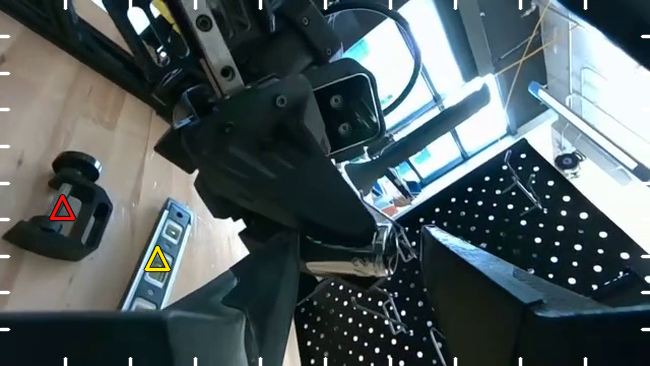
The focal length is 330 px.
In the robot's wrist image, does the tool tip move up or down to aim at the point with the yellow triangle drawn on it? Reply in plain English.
That's a move down.

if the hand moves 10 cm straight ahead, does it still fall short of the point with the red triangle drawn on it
Yes

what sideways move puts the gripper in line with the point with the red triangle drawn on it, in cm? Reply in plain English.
Roughly 26.6 cm left for the point with the red triangle drawn on it.

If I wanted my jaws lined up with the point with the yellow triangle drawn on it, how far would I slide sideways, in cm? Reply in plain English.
20.5 cm left.

